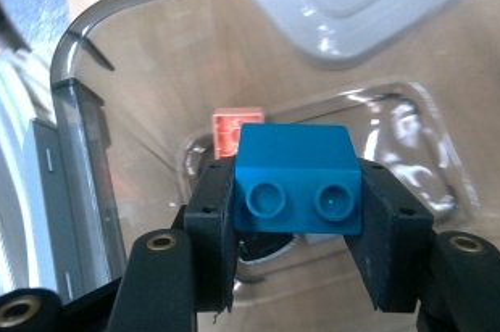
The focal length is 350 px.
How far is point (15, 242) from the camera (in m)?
0.25
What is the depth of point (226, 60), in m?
0.28
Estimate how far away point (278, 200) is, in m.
0.10
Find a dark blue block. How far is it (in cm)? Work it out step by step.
Pixel: (297, 166)
Endpoints: (235, 176), (359, 180)
Size in the image = √((359 − 235)² + (180 − 176)²) = 124 px
Actual size ≈ 3.3 cm
Distance from the camera = focal length × actual size ÷ size in the image = 350 × 3.3 ÷ 124 = 9.3 cm
